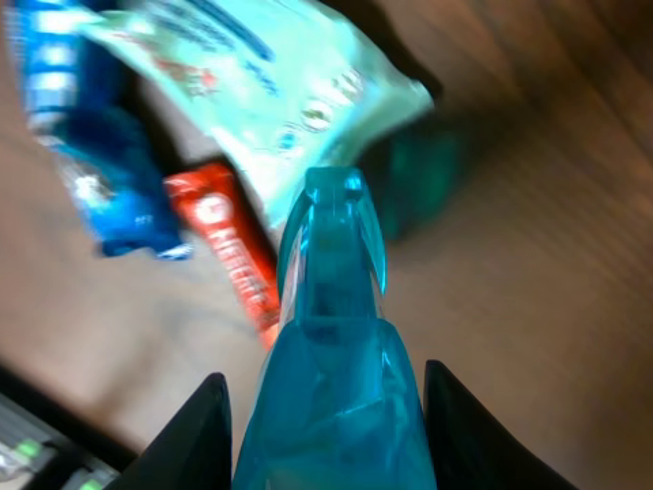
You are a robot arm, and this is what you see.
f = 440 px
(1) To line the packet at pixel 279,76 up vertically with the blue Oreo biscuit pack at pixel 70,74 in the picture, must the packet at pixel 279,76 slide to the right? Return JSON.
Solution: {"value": "no"}
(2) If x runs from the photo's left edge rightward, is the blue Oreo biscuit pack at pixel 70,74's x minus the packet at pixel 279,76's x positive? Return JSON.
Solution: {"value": "no"}
